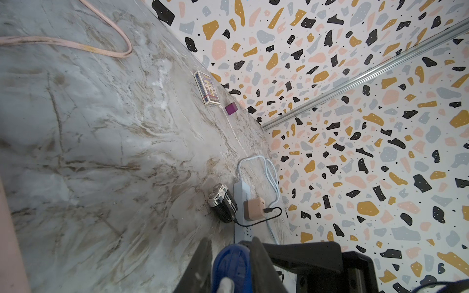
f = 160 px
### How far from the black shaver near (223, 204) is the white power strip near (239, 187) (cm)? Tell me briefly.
Close to 10.4 cm.

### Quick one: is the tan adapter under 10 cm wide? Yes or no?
Yes.

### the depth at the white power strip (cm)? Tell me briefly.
41.6 cm or so.

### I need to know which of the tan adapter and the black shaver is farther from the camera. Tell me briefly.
I think the tan adapter.

